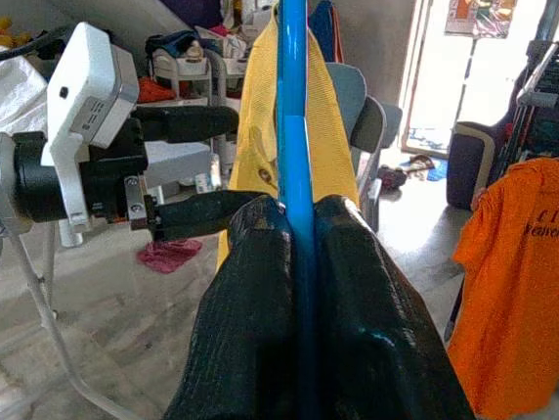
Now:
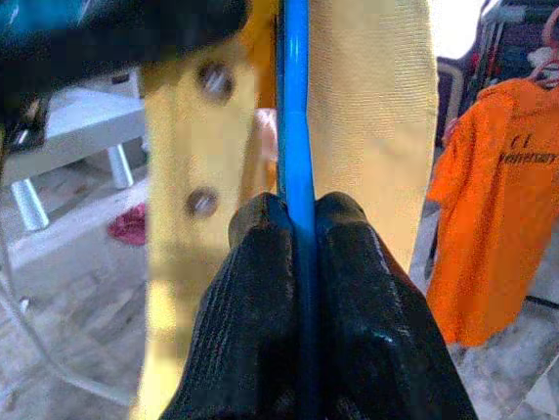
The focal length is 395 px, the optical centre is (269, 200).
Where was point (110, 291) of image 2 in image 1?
[134, 315]
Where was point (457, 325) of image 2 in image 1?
[477, 394]
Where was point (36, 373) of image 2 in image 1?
[56, 386]
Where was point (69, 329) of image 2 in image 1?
[91, 347]
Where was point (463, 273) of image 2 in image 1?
[485, 339]
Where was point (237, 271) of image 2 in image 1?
on the gripper
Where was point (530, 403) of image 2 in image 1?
out of view
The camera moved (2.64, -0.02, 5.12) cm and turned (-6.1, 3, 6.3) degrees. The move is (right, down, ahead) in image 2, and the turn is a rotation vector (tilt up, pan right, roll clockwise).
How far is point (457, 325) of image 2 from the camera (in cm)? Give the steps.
Same point in image 1: (477, 394)
Lens distortion: small
Corrected for the turn = (477, 394) rotated by (6.1, -3, -6.3) degrees = (460, 319)
Shift in y = 319 − 325 = -6 px, too small to triangulate
Estimated depth ≈ 85.6 cm
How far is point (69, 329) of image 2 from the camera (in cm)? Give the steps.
Same point in image 1: (91, 347)
Lens distortion: small
Corrected for the turn = (91, 347) rotated by (6.1, -3, -6.3) degrees = (87, 323)
Shift in x = 87 − 69 = 18 px
Pixels from centre = 87 − 269 = -182 px
Depth = (focal length × move right − pixels from centre × move ahead) ÷ shift = (395 × 2.64 − (-182) × 5.12) ÷ 18 = (1042.8 − (-931.84)) ÷ 18 = 1974.64 ÷ 18 = 109.7 cm
